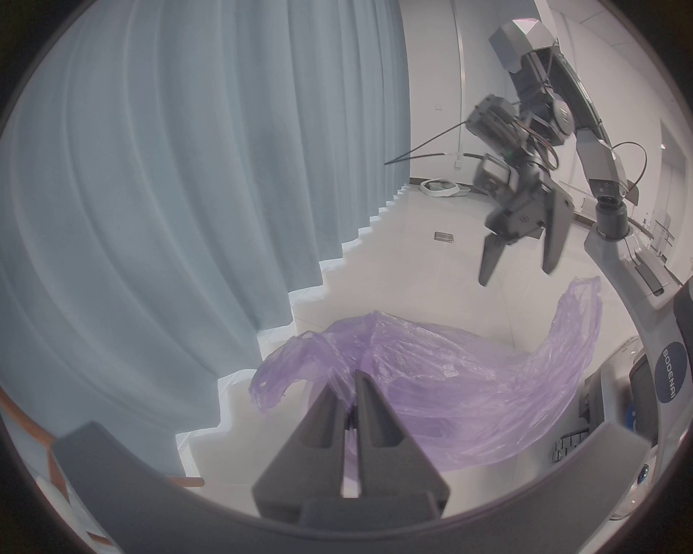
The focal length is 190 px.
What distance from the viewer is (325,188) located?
0.646 meters

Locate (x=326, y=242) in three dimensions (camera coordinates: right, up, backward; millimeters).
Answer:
(-84, 147, -766)

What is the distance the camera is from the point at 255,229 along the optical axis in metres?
0.378

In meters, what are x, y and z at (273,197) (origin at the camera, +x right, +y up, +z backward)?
(-0.204, 0.223, -0.478)

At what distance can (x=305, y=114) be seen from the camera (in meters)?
0.470

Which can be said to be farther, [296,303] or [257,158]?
[296,303]

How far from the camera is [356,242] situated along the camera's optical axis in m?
1.009

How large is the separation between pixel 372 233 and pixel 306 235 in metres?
0.583

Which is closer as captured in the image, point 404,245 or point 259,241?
point 259,241

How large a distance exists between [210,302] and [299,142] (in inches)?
17.46

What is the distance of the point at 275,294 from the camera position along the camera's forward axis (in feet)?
1.584

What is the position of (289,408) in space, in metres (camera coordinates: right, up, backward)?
(-0.145, -0.333, -0.403)

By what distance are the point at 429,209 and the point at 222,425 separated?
168.2cm

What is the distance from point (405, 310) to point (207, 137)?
694 mm

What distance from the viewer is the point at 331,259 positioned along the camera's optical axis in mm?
887

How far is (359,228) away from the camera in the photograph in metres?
1.132

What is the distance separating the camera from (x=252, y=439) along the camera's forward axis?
0.336 metres

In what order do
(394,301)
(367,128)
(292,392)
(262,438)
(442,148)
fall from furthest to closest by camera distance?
(442,148) > (367,128) > (394,301) > (292,392) > (262,438)

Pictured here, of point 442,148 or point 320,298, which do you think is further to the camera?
point 442,148

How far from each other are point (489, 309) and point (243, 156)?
883mm

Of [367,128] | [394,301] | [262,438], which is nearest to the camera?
[262,438]

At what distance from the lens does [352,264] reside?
847mm

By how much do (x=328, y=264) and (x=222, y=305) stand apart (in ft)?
1.824
